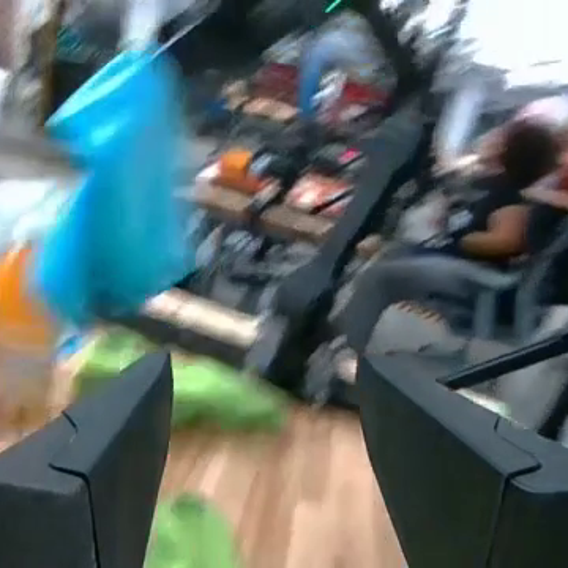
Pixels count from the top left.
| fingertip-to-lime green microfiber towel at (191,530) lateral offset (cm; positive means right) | -4.1 |
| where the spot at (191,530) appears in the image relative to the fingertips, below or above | below |
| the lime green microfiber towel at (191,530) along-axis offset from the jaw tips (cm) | 27.3 |
